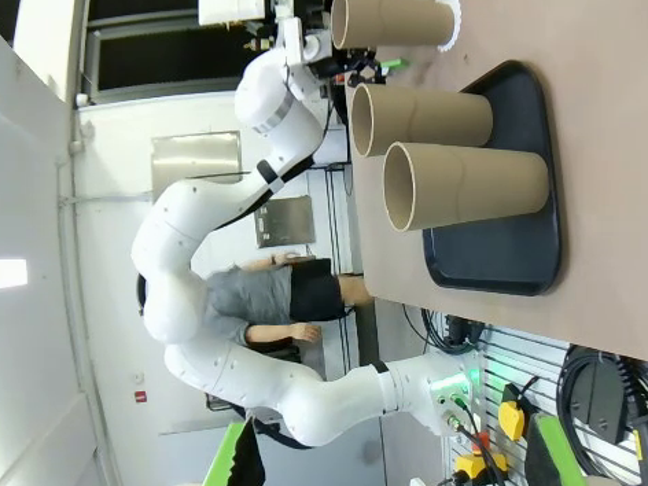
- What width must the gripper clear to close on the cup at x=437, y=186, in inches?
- 2.8 in
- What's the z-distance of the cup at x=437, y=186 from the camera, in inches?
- 17.2 in
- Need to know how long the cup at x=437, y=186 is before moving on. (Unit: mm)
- 170 mm
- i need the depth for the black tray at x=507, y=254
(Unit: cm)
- 58.4 cm
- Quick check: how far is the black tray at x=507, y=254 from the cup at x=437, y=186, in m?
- 0.187 m
